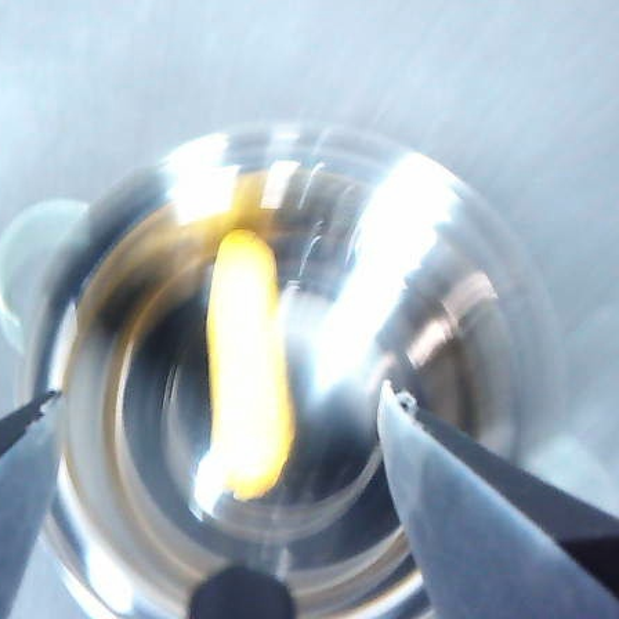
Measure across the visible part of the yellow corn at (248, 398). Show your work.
Physical span ≈ 14.4 cm
Endpoints: (244, 500), (256, 235)
Span in the image = sqrt((256 - 244)^2 + (500 - 235)^2) = 265 px
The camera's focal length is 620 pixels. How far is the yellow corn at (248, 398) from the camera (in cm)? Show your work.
Depth = focal length * physical span / span in the image = 620 * 14.4 / 265 = 33.7 cm
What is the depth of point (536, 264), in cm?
41.2
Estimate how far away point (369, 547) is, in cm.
29.6
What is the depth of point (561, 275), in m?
0.41
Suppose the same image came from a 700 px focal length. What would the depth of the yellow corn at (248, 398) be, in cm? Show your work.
Depth = focal length * physical span / span in the image = 700 * 14.4 / 265 = 38.0 cm
